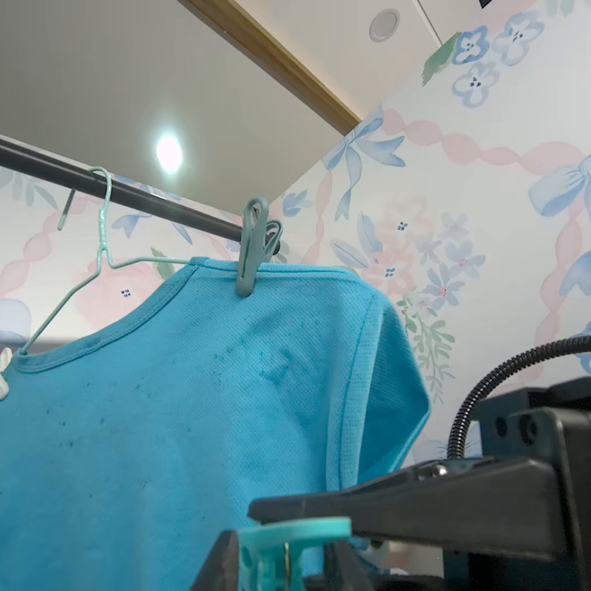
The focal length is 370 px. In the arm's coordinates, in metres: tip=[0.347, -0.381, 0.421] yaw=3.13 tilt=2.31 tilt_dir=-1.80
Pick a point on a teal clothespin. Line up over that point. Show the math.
Teal clothespin: at (265, 569)
Going straight down, the gripper lands at: (289, 573)
Error right in the picture ≈ -0.005 m
Error up in the picture ≈ -0.003 m
Picture right, in the arm's axes = (cos(yaw), sin(yaw)) = (cos(3.13), sin(3.13)) = (-1.000, 0.012)
Picture up, in the arm's axes = (-sin(yaw), cos(yaw)) = (-0.012, -1.000)
Move = error right * picture right + error up * picture up = -0.005 * (-1.000, 0.012) + (-0.003) * (-0.012, -1.000) = (0.005, 0.003) m
Target = tip + move = (0.347, -0.381) + (0.005, 0.003) = (0.352, -0.378) m
Distance to move = sqrt(0.005^2 + 0.003^2) = 0.006 m
Lined up already (within 0.02 m)? 0.006 < 0.02, so yes
